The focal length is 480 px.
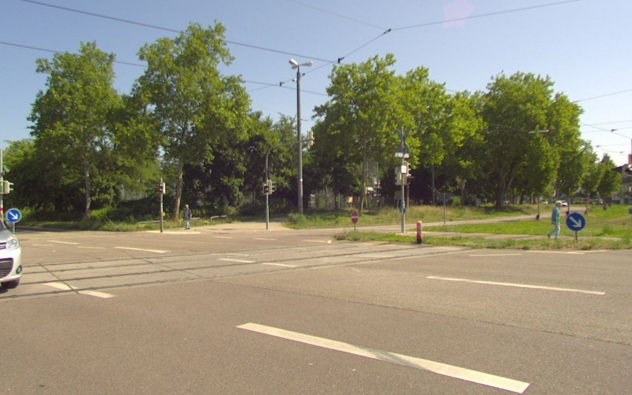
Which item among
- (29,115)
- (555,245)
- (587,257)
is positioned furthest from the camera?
(29,115)

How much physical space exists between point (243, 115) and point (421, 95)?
59.3 ft

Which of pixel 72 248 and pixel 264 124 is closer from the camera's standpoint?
pixel 72 248

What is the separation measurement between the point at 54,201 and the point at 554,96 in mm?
55842

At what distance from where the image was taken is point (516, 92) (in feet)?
195

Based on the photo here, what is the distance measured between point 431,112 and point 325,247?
3129 cm

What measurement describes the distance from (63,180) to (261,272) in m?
39.3

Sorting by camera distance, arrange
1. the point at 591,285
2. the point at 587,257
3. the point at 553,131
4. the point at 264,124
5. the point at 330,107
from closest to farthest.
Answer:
the point at 591,285 → the point at 587,257 → the point at 330,107 → the point at 264,124 → the point at 553,131

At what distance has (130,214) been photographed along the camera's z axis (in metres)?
40.9

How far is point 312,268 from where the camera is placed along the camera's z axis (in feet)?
36.8

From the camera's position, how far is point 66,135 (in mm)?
34145

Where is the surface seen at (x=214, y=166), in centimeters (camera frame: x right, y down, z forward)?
(-945, -279, 4413)

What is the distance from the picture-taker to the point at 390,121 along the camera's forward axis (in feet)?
131

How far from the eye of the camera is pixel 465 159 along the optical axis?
5627cm

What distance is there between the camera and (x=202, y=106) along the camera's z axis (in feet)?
114

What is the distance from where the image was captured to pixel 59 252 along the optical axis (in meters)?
14.9

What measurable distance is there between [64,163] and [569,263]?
46821mm

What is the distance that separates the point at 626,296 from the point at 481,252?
23.8 feet

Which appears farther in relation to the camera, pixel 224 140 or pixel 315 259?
pixel 224 140

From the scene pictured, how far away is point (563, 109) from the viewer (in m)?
56.7

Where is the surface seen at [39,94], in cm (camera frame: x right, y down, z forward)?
(-2159, -786, 3589)

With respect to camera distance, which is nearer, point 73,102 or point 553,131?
point 73,102

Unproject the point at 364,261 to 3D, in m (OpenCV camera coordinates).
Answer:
(1.23, 1.61, 12.68)
